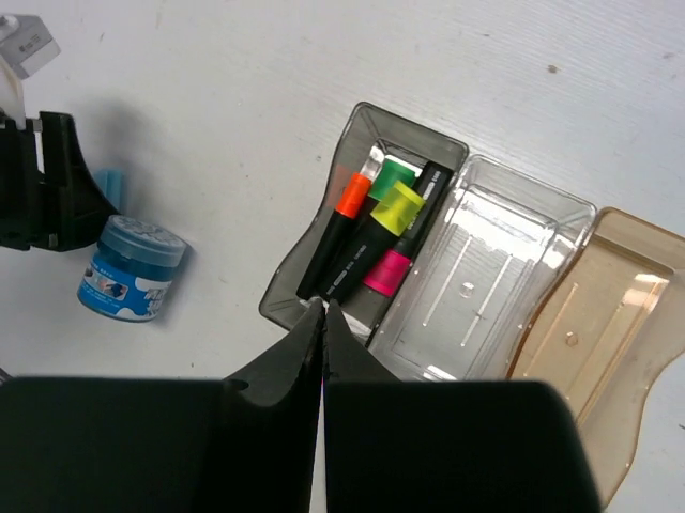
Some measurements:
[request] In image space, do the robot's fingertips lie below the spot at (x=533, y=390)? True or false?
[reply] False.
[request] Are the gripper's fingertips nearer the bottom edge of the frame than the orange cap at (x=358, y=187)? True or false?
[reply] True.
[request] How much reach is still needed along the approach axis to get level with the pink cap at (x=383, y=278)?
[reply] Roughly 10.8 cm.
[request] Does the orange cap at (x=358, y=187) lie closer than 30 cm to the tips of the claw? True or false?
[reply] True.
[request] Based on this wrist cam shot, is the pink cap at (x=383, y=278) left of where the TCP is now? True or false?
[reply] False.
